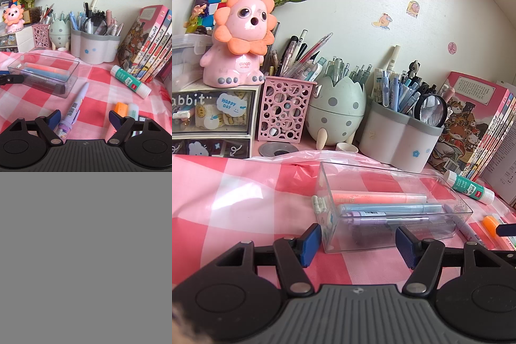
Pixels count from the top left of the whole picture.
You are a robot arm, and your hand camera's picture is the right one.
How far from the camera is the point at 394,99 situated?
0.27 meters

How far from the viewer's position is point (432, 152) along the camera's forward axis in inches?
15.68

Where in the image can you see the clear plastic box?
[383,173]

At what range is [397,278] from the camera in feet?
0.47

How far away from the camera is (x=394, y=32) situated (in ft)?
1.00

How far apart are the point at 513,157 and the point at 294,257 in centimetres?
53.1

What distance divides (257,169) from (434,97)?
0.28 meters

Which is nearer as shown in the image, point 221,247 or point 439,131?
point 221,247

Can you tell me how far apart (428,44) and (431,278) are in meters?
0.45

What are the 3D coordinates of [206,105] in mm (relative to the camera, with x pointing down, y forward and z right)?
(-65, 147, -132)

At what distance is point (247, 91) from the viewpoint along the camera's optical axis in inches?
6.23

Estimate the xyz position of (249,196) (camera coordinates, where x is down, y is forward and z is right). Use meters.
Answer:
(0.022, 0.166, -0.088)

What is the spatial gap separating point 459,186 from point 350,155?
0.20m

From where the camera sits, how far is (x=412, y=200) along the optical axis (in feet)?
0.75

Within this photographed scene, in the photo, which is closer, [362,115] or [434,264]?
[434,264]

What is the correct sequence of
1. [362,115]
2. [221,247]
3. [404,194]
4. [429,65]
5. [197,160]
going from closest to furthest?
[221,247], [197,160], [404,194], [362,115], [429,65]

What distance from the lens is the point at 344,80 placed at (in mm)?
261

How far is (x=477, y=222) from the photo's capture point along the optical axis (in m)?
0.25
